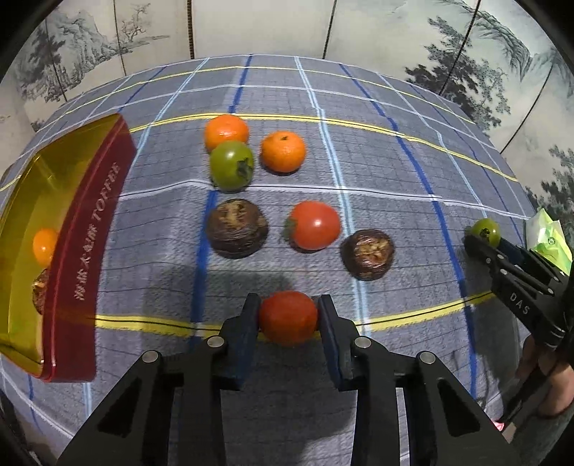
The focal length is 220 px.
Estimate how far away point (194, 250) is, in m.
0.14
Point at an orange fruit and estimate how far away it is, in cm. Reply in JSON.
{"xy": [226, 127], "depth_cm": 16.1}
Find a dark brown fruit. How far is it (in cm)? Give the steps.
Pixel: (238, 228)
Edge pixels: (209, 241), (263, 215)
Size in the image = sqrt((263 - 209)^2 + (241 - 215)^2) = 60 px
Real size ≈ 3.6 cm
Distance from the camera = focal length * real size / size in the image = 220 * 3.6 / 60 = 13.2 cm
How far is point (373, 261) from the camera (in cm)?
13.0
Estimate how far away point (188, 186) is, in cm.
15.9
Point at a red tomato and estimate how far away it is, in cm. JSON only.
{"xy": [314, 224], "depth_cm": 12.9}
